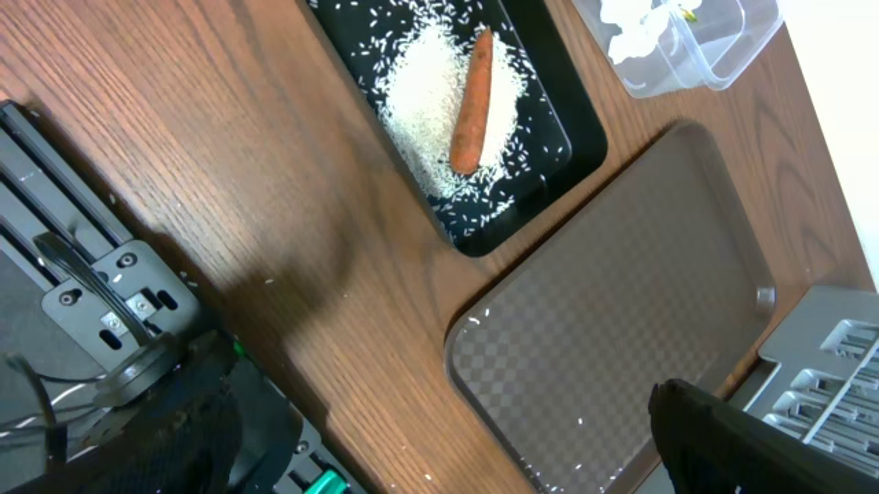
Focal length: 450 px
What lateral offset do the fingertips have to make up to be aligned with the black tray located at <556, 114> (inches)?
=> 4 inches right.
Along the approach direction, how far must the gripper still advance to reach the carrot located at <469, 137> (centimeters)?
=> ~30 centimeters.
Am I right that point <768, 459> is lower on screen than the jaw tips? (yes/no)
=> Yes.
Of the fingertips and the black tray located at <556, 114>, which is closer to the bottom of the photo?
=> The fingertips.
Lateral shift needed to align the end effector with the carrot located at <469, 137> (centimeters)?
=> 2 centimeters right.
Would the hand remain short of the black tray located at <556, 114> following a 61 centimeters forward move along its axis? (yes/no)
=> No.
